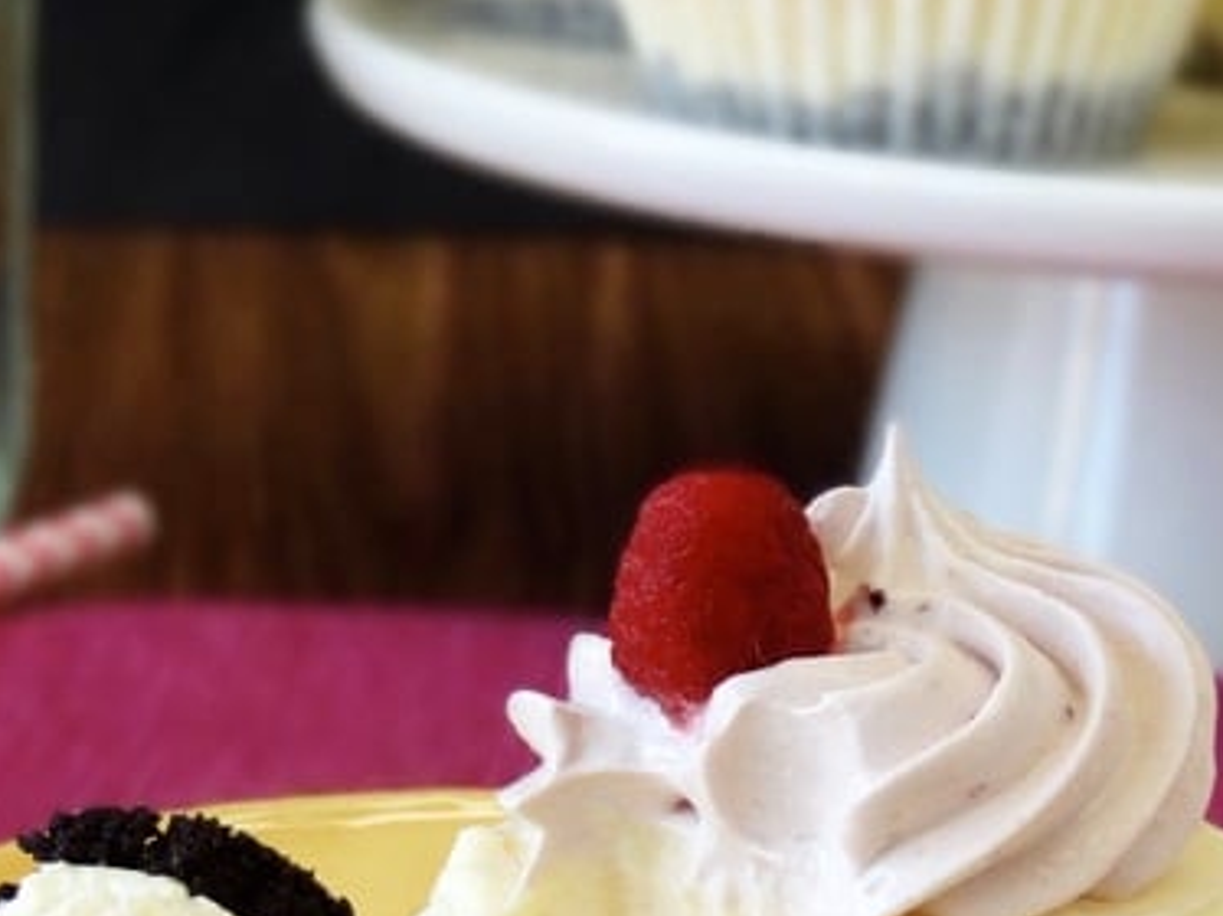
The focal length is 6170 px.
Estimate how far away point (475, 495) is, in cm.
79.9
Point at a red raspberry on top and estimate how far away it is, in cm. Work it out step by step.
Position in the image: (717, 587)
Edge pixels: (642, 691), (783, 485)
Size in the image = sqrt((783 - 642)^2 + (691 - 485)^2) = 250 px
Real size ≈ 1.9 cm
Distance = focal length * real size / size in the image = 6170 * 1.9 / 250 = 46.9 cm
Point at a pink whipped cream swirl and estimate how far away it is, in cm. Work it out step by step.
Position in the image: (913, 734)
Edge pixels: (508, 793), (1214, 708)
Size in the image = sqrt((1214 - 508)^2 + (793 - 708)^2) = 711 px
Real size ≈ 5.6 cm
Distance = focal length * real size / size in the image = 6170 * 5.6 / 711 = 48.6 cm
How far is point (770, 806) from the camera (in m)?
0.479
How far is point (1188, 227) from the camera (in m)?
0.658
